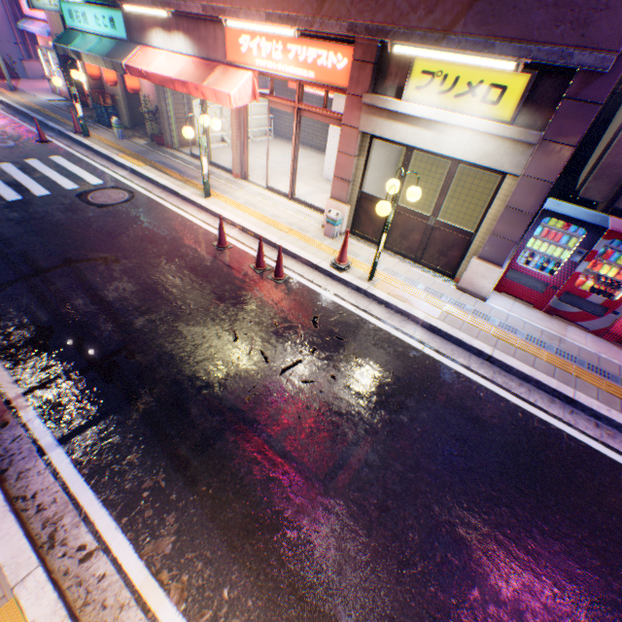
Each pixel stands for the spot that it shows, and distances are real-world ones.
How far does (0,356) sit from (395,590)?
6326mm

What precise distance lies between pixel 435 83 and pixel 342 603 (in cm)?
797

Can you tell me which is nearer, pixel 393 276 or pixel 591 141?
pixel 393 276

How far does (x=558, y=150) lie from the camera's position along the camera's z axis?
524 cm

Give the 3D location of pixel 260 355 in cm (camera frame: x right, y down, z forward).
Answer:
(-88, 78, 546)

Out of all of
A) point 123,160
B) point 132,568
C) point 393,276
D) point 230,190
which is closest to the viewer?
point 132,568

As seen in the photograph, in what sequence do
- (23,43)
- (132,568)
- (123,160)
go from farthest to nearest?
(23,43)
(123,160)
(132,568)

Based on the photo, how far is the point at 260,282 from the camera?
7.05 m

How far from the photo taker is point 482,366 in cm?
586

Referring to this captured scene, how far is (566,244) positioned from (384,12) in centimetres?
556

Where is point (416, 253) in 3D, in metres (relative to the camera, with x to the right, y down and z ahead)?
(2.66, -1.46, 7.85)

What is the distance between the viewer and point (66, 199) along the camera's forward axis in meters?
8.90

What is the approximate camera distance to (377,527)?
370 centimetres

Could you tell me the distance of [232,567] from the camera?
3.27 m

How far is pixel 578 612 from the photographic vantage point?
10.9ft

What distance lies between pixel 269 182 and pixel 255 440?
31.3 feet

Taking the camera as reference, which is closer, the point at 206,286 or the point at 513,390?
the point at 513,390

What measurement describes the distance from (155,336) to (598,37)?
758 cm

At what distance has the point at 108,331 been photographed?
5.45 m

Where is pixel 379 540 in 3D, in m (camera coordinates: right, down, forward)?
(0.79, 2.66, 3.60)

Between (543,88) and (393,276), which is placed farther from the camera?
(393,276)

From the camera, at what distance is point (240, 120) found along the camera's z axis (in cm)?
988

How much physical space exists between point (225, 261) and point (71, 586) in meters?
5.92
